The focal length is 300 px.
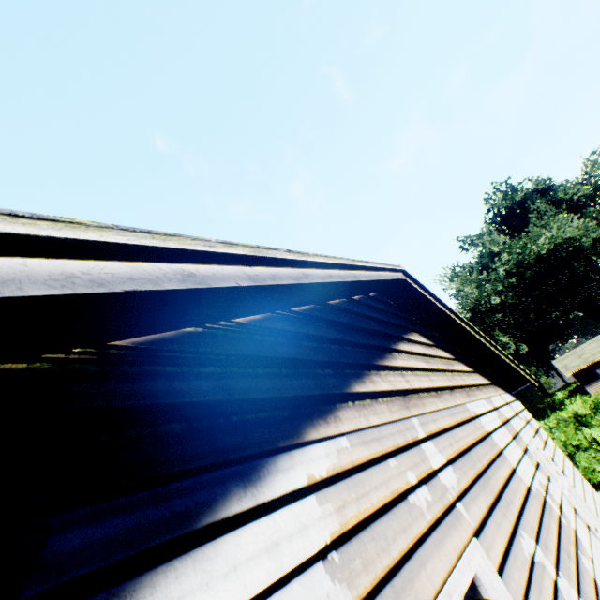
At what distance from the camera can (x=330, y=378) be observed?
2.42m

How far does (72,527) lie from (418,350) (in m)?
4.56

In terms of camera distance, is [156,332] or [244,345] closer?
[156,332]

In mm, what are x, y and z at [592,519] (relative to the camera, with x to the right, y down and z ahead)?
(5019, 3779, 5156)

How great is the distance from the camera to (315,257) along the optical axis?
7.24 feet

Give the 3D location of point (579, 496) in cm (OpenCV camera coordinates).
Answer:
(497, 349, 533)

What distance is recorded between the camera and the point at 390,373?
3.31m

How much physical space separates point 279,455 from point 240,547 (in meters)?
0.46

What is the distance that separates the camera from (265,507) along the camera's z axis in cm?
134

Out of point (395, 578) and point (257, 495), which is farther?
point (395, 578)

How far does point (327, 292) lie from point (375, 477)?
1714 mm

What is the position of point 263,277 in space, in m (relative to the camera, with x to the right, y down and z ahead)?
(-0.20, -0.13, 1.64)

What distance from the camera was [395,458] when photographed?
2273 mm

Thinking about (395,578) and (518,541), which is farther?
(518,541)

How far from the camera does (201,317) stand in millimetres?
1733

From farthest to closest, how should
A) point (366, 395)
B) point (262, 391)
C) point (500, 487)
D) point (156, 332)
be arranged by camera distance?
point (500, 487) → point (366, 395) → point (262, 391) → point (156, 332)

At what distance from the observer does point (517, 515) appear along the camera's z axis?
307 cm

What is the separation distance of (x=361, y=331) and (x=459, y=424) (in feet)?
5.63

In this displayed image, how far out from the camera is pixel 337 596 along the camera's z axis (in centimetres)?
129

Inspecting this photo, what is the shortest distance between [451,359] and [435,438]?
3.23 m

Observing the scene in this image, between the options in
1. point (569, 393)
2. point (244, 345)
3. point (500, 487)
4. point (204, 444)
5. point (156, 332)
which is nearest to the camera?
point (204, 444)

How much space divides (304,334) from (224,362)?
38.5 inches

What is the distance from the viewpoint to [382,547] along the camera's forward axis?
5.35ft
